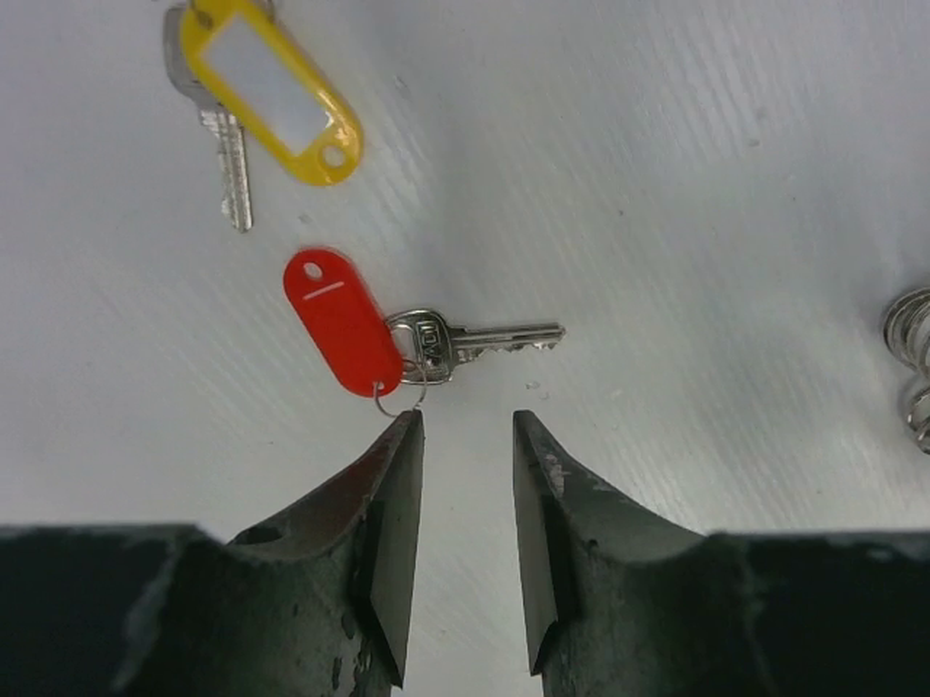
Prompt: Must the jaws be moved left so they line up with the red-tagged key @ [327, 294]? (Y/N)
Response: Y

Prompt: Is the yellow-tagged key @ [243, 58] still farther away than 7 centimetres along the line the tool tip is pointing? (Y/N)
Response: N

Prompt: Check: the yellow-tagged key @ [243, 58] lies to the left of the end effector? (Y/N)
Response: Y

